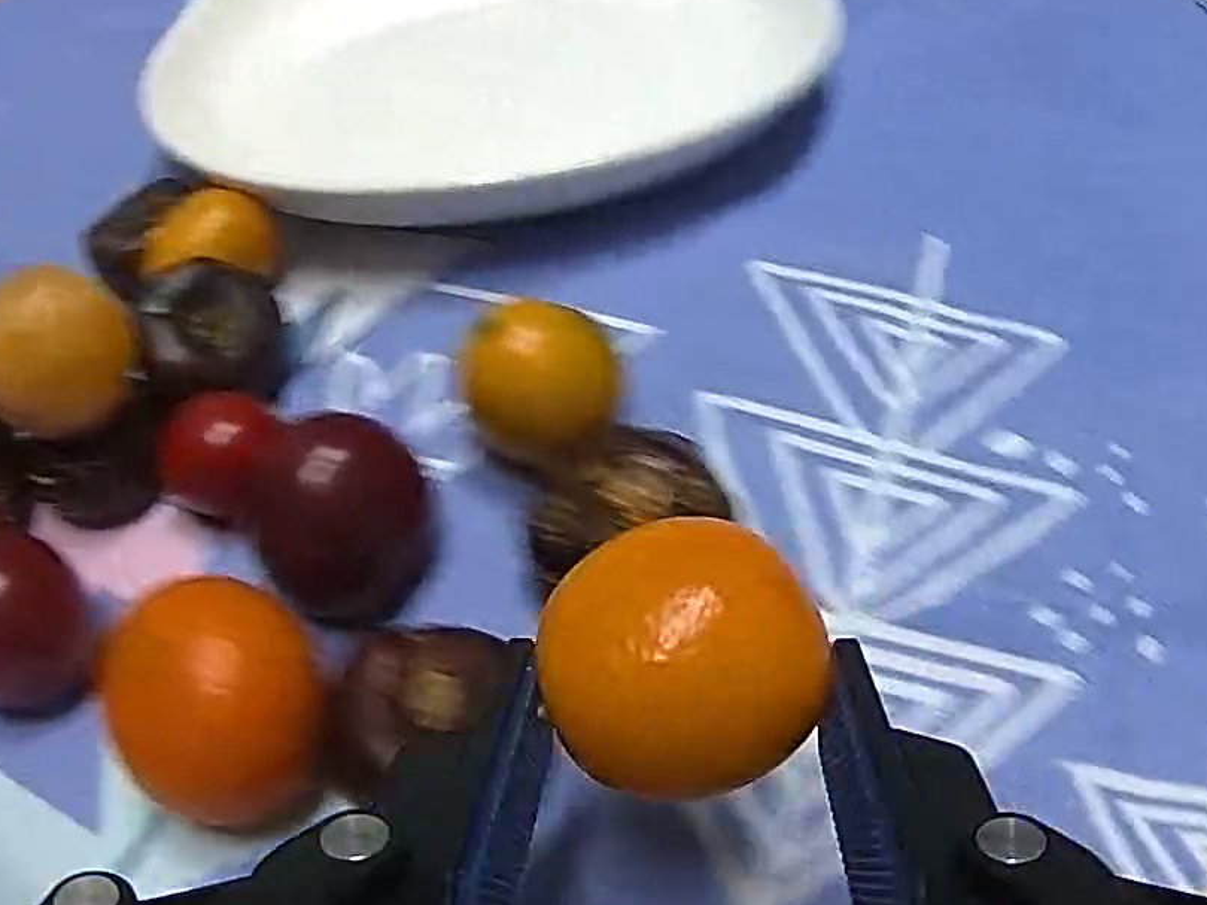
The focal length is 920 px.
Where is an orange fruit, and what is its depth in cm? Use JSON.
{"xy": [681, 656], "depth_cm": 9.4}
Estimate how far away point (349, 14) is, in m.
0.349
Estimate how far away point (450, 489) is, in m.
0.200
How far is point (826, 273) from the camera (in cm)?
25.0
